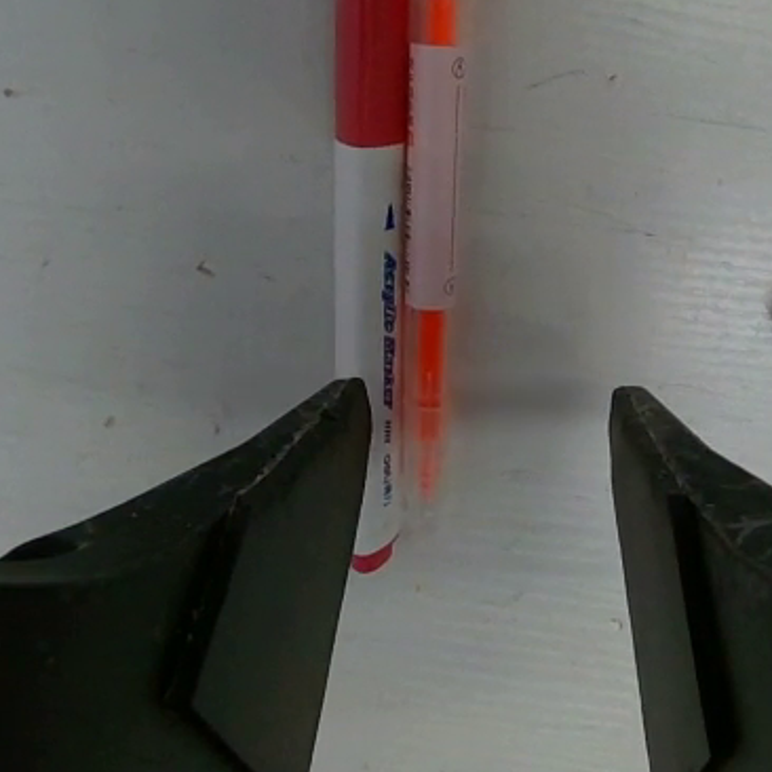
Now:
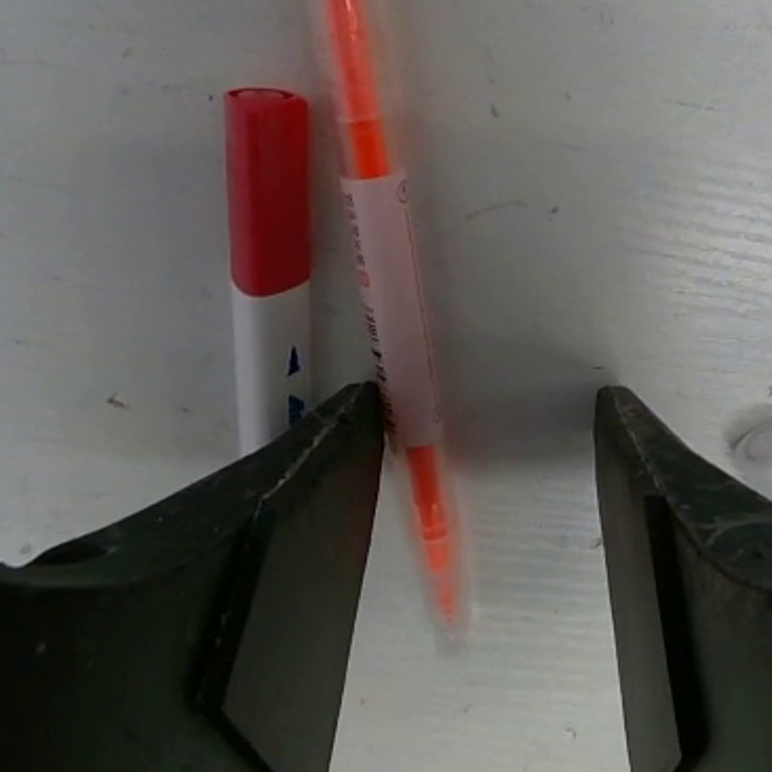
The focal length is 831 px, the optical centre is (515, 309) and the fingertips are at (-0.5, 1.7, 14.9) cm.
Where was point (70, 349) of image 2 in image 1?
[168, 214]
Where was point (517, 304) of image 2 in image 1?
[575, 171]
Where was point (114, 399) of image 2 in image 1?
[203, 266]
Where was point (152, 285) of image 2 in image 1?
[251, 150]
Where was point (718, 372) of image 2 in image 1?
[759, 237]
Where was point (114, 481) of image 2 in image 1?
[199, 352]
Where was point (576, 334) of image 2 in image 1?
[628, 200]
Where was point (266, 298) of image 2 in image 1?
[362, 154]
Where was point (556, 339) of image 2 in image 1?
[608, 204]
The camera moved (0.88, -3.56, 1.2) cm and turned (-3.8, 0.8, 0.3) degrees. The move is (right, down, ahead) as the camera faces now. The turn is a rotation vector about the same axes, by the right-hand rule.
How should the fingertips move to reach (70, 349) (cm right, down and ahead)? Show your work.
Same point in image 1: (168, 214)
Lens distortion: small
With the camera's turn undone = (168, 214) rotated by (3.8, -0.8, -0.3) degrees = (150, 159)
Disparity in y = 159 - 349 = -190 px
Pixels from centre = 159 - 309 = -150 px
Depth = (focal length * move down - pixels from centre * move ahead) / disparity = (831 * (-3.56) - (-150) * 1.2) / (-190) = (-2958.36 - (-180)) / (-190) = -2778.36 / (-190) = 14.6 cm
Right of the camera = (x - centre x) * depth / focal length = (70 - 515) * 14.6 / 831 = -7.8 cm
Down from the camera = (y - centre y) * depth / focal length = (349 - 309) * 14.6 / 831 = 0.7 cm
Offset = (right, down, depth) - fingertips = (-7.8, 0.7, 14.6) - (-0.5, 1.7, 14.9) = (-7.3, -1.0, -0.3) cm
Would the fingertips close on that exact spot? no
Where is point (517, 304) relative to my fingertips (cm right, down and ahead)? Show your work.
Same point in image 1: (575, 171)
Lens distortion: small
With the camera's turn undone = (575, 171) rotated by (3.8, -0.8, -0.3) degrees = (563, 114)
Disparity in y = 114 - 304 = -190 px
Pixels from centre = 114 - 309 = -195 px
Depth = (focal length * move down - pixels from centre * move ahead) / disparity = (831 * (-3.56) - (-195) * 1.2) / (-190) = (-2958.36 - (-234)) / (-190) = -2724.36 / (-190) = 14.3 cm
Right of the camera = (x - centre x) * depth / focal length = (517 - 515) * 14.3 / 831 = 0.0 cm
Down from the camera = (y - centre y) * depth / focal length = (304 - 309) * 14.3 / 831 = -0.1 cm
Offset = (right, down, depth) - fingertips = (0.0, -0.1, 14.3) - (-0.5, 1.7, 14.9) = (0.5, -1.8, -0.6) cm
Would the fingertips close on that exact spot? maybe
